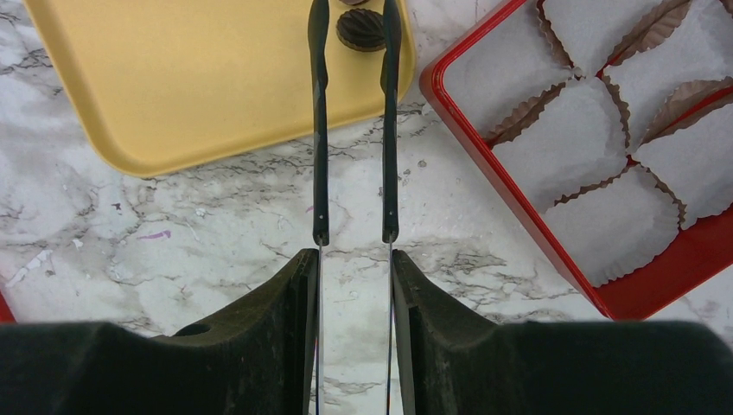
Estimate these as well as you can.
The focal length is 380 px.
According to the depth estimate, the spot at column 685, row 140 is 0.242 m from the camera.
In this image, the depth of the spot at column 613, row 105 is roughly 0.239 m.
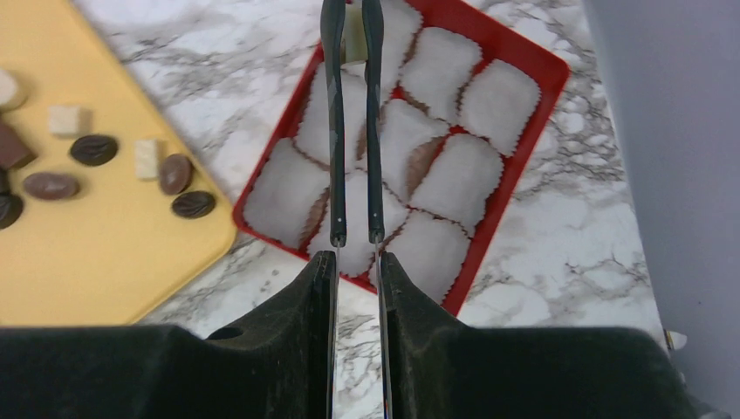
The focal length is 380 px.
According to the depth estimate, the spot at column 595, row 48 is 0.402 m from the camera.
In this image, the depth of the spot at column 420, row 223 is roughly 0.353 m.
